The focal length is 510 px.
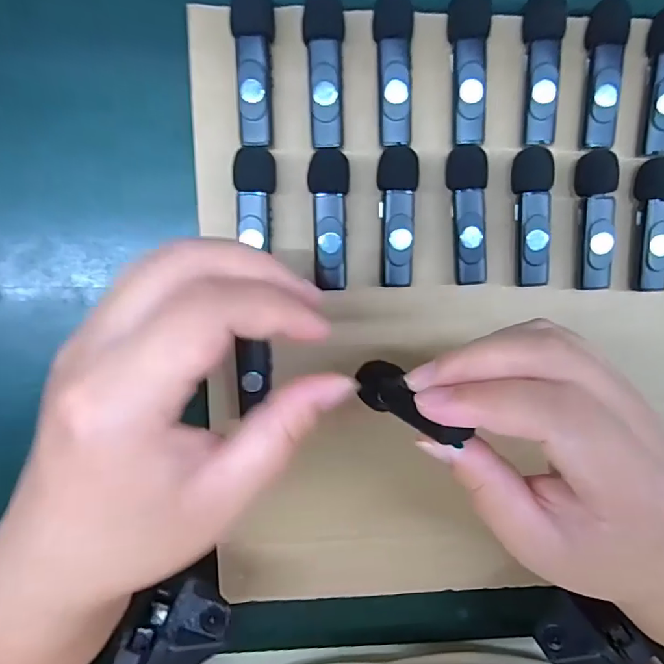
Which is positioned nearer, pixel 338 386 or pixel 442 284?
pixel 338 386

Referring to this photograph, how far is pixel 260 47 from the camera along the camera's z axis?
240 millimetres

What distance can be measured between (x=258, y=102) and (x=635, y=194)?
189 mm

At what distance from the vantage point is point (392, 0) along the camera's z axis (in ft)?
0.784

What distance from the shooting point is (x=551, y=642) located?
23.5 centimetres

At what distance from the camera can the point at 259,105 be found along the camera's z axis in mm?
242

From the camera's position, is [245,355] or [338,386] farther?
[245,355]

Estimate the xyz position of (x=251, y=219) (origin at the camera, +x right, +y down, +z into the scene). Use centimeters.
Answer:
(-3.6, -5.1, 24.5)

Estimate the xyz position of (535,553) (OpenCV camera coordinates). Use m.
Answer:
(0.074, 0.081, 0.177)

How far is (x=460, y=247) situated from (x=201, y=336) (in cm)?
15.2

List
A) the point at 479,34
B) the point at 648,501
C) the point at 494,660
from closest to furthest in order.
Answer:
the point at 648,501
the point at 479,34
the point at 494,660

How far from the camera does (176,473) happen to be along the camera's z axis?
0.149 meters

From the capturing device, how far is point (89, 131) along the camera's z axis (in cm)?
26.4

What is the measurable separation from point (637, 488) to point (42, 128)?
29.3cm

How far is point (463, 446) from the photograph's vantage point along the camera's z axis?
6.86 inches

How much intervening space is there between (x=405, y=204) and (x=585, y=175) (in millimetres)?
90

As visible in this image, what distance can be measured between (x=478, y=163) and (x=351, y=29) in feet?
0.271

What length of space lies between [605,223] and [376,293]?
0.116m

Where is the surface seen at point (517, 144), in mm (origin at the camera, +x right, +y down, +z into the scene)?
(91, -90, 254)

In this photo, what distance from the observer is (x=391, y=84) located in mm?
241

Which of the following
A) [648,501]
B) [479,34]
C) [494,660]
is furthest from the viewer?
[494,660]

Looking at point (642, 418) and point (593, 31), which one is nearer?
point (642, 418)

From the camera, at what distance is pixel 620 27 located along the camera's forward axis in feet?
0.790
